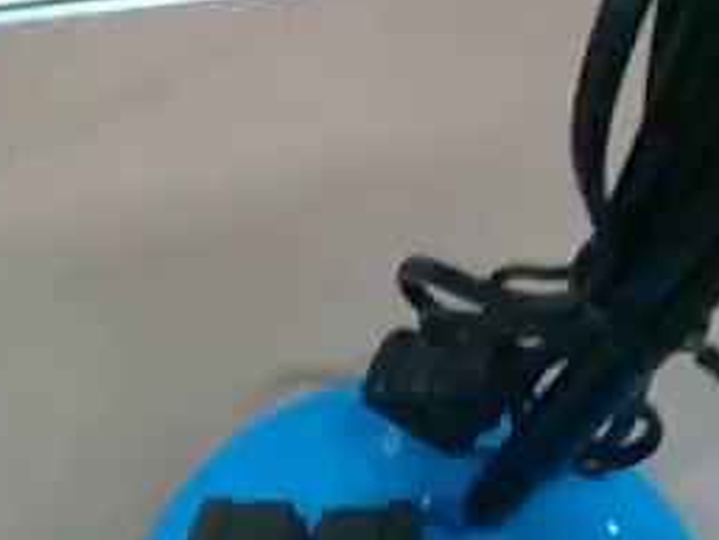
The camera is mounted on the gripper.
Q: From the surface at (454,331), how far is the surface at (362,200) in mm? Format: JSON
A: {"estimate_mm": 96}
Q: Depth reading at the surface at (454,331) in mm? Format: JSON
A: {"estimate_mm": 205}
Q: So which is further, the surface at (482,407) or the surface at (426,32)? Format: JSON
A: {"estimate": "surface at (426,32)"}
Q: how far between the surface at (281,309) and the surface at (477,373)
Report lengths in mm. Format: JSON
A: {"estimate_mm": 86}
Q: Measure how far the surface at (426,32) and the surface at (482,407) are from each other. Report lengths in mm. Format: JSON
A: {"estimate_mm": 156}
